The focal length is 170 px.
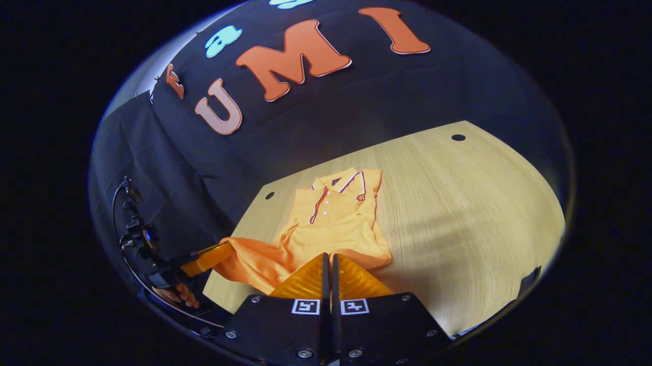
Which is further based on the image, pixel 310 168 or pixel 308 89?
pixel 310 168

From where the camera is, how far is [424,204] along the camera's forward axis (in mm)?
303

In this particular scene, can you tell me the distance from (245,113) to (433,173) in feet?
2.37

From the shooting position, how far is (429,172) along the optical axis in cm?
36.7

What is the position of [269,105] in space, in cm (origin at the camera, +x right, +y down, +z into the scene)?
(-22.2, -36.1, 53.5)

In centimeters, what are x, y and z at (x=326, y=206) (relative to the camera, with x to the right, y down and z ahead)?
(-0.2, 5.8, 44.1)

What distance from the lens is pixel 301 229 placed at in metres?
0.40

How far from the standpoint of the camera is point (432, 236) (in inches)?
9.44

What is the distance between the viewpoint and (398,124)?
0.55 m

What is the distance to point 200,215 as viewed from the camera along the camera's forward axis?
2.686 feet

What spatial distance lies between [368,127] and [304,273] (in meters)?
0.61

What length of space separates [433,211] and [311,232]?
28.2cm

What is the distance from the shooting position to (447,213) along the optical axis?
25.4 centimetres

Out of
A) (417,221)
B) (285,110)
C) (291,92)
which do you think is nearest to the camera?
(417,221)

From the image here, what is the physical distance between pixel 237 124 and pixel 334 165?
48.9cm

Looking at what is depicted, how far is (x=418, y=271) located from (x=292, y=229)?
32.0 cm

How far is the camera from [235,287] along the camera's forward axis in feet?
1.02

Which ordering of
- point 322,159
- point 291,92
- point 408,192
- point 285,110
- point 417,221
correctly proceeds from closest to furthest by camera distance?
point 417,221
point 408,192
point 291,92
point 285,110
point 322,159

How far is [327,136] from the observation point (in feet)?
2.09

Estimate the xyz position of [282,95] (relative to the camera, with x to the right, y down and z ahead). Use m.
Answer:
(-0.162, -0.384, 0.501)

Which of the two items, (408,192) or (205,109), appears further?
(205,109)

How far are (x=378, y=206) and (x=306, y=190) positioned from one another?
0.861 feet

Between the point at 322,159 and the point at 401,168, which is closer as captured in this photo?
the point at 401,168
